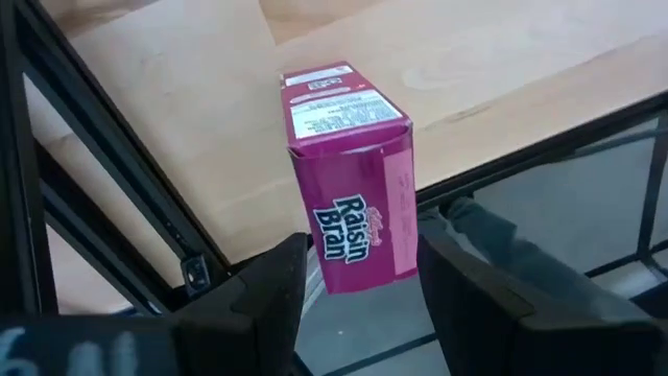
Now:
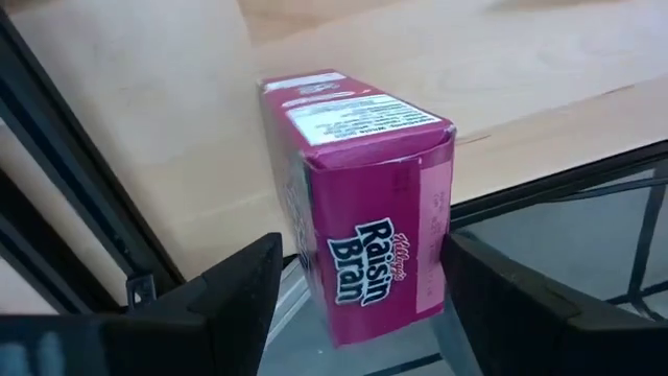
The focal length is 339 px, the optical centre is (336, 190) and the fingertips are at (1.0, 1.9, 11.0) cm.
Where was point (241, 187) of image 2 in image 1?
[269, 173]
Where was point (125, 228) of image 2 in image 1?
[177, 217]
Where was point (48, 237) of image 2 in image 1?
[111, 230]
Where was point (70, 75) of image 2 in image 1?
[123, 88]
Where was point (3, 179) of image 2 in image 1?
[71, 183]
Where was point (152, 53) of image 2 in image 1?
[189, 61]
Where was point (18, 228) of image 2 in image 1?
[87, 224]
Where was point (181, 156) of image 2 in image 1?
[217, 149]
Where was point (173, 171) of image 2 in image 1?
[212, 164]
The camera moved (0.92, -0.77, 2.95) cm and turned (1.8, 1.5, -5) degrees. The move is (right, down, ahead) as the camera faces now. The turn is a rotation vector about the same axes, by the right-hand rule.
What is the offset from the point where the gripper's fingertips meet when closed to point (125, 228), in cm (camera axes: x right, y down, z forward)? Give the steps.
In image 1: (177, 217)
Lens distortion: small
Corrected for the turn = (177, 217) rotated by (-1.8, -1.5, 5) degrees = (163, 214)
Parallax in x = 163 - 125 = 38 px
Pixels from centre = 163 - 336 = -173 px
Depth = (focal length * move right - pixels from centre * move ahead) / parallax = (339 * 0.92 - (-173) * 2.95) / 38 = (311.88 - (-510.35)) / 38 = 822.23 / 38 = 21.6 cm
Right of the camera: about -13.6 cm
Down from the camera: about 2.4 cm
From the fingertips = (right, down, depth) - fingertips = (-13.6, 2.4, 21.6) - (1.0, 1.9, 11.0) = (-14.6, 0.5, 10.6) cm
If I closed now, would that point be between the fingertips? no
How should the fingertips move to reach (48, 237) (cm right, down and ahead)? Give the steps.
In image 1: (111, 230)
Lens distortion: small
Corrected for the turn = (111, 230) rotated by (-1.8, -1.5, 5) degrees = (94, 221)
Parallax in x = 94 - 48 = 46 px
Pixels from centre = 94 - 336 = -242 px
Depth = (focal length * move right - pixels from centre * move ahead) / parallax = (339 * 0.92 - (-242) * 2.95) / 46 = (311.88 - (-713.9)) / 46 = 1025.78 / 46 = 22.3 cm
Right of the camera: about -19.2 cm
Down from the camera: about 3.1 cm
From the fingertips = (right, down, depth) - fingertips = (-19.2, 3.1, 22.3) - (1.0, 1.9, 11.0) = (-20.2, 1.2, 11.3) cm
If I closed now, would that point be between the fingertips? no
